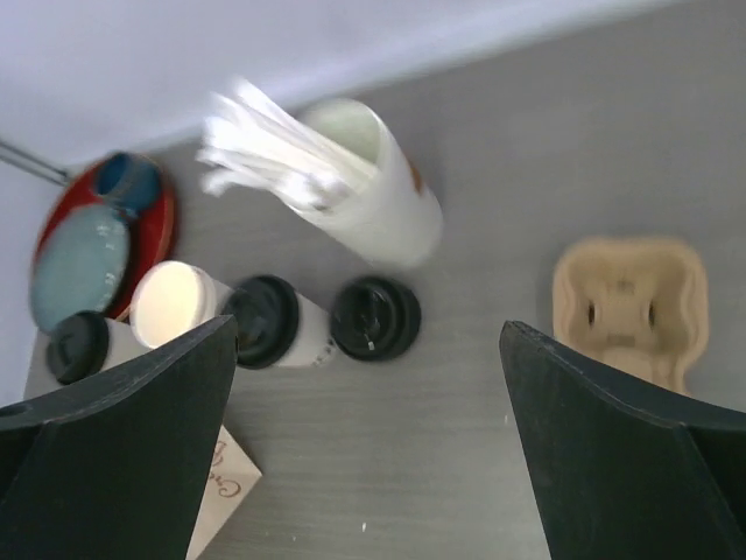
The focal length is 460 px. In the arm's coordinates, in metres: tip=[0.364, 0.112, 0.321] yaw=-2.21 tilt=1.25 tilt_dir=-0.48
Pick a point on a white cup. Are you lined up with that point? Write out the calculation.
White cup: at (389, 222)
Going straight down, the gripper lands at: (515, 402)
Gap right in the picture ≈ -0.078 m
Gap up in the picture ≈ 0.149 m
Picture right, in the arm's axes = (cos(yaw), sin(yaw)) = (cos(-2.21), sin(-2.21)) = (-0.597, -0.803)
Picture up, in the arm's axes = (-sin(yaw), cos(yaw)) = (0.803, -0.597)
Move = gap right * picture right + gap up * picture up = -0.078 * (-0.597, -0.803) + 0.149 * (0.803, -0.597) = (0.166, -0.026) m
Goal = tip + move = (0.364, 0.112) + (0.166, -0.026) = (0.530, 0.086) m
Distance to move = sqrt(0.166^2 + (-0.026)^2) = 0.168 m
Lined up (within 0.02 m)? 0.168 >= 0.02, so no
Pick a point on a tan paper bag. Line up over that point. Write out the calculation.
Tan paper bag: at (234, 475)
Going straight down, the gripper lands at: (515, 402)
Gap right in the picture ≈ -0.312 m
Gap up in the picture ≈ -0.073 m
Picture right, in the arm's axes = (cos(yaw), sin(yaw)) = (cos(-2.21), sin(-2.21)) = (-0.597, -0.803)
Picture up, in the arm's axes = (-sin(yaw), cos(yaw)) = (0.803, -0.597)
Move = gap right * picture right + gap up * picture up = -0.312 * (-0.597, -0.803) + (-0.073) * (0.803, -0.597) = (0.128, 0.294) m
Goal = tip + move = (0.364, 0.112) + (0.128, 0.294) = (0.492, 0.406) m
Distance to move = sqrt(0.128^2 + 0.294^2) = 0.321 m
Lined up to begin with (within 0.02 m)? 0.321 >= 0.02, so no
